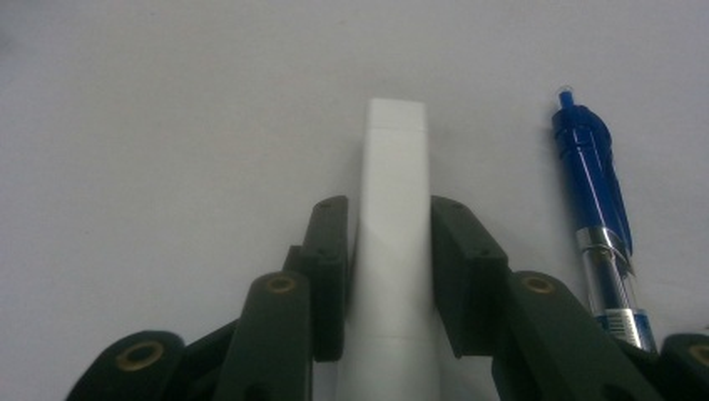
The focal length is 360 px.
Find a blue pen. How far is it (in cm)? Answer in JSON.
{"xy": [596, 226], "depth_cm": 10.4}
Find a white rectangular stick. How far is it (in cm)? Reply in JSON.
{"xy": [393, 251], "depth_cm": 7.8}
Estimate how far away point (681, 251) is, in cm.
11.1
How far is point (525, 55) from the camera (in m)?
0.148
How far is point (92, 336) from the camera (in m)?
0.111
